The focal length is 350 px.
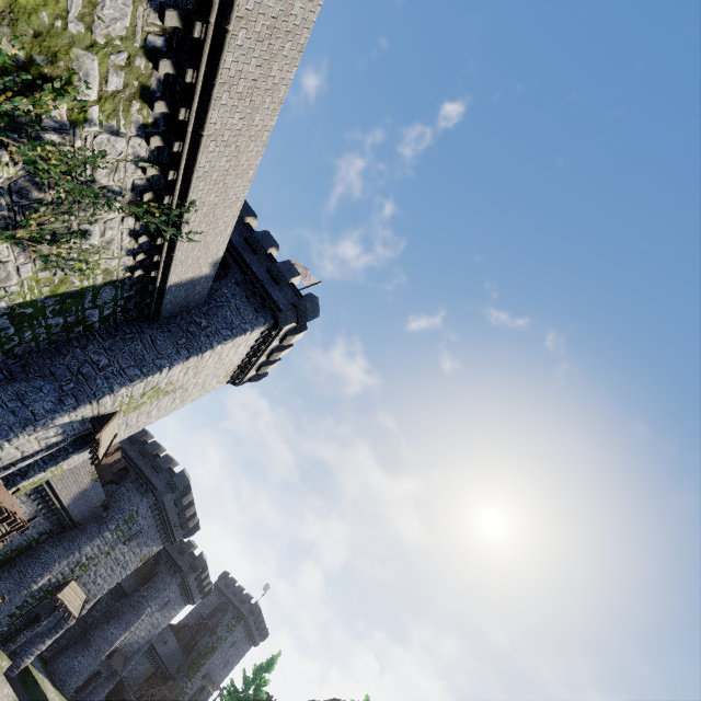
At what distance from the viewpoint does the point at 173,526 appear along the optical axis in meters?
39.0

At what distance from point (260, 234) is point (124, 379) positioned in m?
12.1

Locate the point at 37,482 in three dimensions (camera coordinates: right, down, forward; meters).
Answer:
(-17.17, 7.25, 19.25)

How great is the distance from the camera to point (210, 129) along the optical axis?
33.1ft

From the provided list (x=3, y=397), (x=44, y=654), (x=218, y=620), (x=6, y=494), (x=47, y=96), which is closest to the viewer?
(x=47, y=96)

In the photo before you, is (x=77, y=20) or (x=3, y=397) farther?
(x=3, y=397)

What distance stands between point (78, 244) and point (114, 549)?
115ft

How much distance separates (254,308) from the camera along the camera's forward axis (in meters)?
21.0

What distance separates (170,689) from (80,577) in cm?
4326

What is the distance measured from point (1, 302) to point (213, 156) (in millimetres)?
8301

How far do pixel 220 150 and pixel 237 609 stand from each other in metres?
81.2

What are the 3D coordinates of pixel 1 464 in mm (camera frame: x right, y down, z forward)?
(-14253, 4676, 14320)

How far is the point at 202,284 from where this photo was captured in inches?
683

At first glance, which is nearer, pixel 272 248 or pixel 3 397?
pixel 3 397

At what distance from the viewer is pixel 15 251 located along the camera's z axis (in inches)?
396

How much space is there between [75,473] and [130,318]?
54.9 feet

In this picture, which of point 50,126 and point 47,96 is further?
point 50,126

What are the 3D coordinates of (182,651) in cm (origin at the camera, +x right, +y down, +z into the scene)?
(-2836, 5072, 5912)

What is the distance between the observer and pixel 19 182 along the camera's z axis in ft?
28.0

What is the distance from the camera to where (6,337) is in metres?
12.8

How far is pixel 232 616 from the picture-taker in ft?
218

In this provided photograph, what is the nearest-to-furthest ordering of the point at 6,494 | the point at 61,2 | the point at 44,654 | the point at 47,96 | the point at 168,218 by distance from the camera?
the point at 61,2 → the point at 47,96 → the point at 168,218 → the point at 6,494 → the point at 44,654

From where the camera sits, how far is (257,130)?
36.8ft
